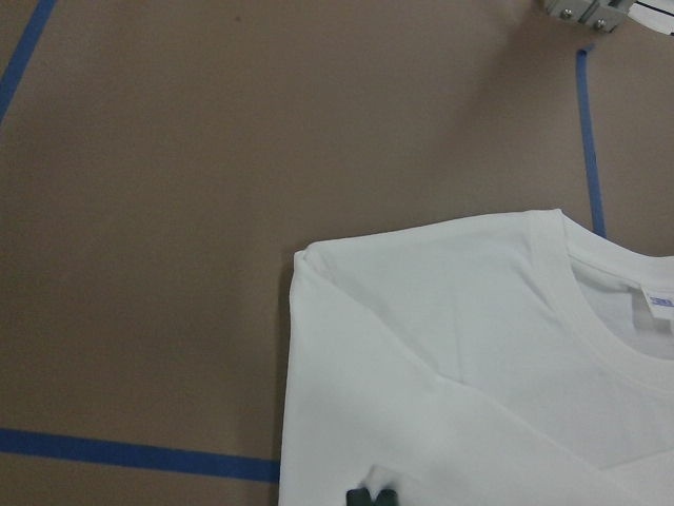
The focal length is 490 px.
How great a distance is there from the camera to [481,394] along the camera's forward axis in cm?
28.3

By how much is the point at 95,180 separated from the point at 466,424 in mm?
252

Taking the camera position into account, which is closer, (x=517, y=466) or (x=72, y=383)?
(x=72, y=383)

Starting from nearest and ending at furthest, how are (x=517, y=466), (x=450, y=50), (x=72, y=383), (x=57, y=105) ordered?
(x=72, y=383) → (x=517, y=466) → (x=57, y=105) → (x=450, y=50)

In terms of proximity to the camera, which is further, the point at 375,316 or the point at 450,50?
the point at 450,50

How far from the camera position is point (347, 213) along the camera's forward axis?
0.310 m

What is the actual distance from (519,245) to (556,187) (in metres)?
0.062

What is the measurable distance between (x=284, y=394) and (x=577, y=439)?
17.4 cm

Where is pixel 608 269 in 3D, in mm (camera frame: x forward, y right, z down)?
(338, 187, 9)

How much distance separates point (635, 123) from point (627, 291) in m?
0.153

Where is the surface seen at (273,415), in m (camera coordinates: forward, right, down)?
(0.256, -0.033, 0.083)

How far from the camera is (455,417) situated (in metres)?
0.273

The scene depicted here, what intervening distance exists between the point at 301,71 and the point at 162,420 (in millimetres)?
241

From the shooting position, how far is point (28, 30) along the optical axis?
30.7cm

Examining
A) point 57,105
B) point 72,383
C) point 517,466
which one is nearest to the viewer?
point 72,383

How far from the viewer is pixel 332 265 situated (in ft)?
0.963

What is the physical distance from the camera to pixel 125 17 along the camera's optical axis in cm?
32.6

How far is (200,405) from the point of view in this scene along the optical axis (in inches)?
9.83

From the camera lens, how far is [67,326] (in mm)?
250

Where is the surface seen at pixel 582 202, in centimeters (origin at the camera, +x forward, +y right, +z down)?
(35.5, 17.8, -3.8)

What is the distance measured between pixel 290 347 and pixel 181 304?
0.209 ft

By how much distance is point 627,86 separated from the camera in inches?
16.23

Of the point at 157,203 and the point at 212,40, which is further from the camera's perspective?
the point at 212,40
